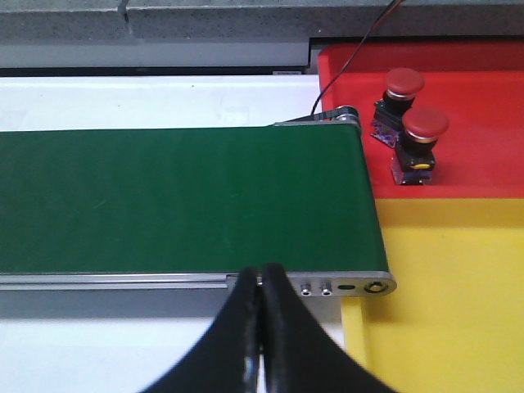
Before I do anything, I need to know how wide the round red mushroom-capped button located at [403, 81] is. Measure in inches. 1.4
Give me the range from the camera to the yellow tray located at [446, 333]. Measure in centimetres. 30.6
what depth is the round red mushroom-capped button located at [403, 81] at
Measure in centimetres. 39.2
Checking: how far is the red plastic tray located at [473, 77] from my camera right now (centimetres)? 51.5
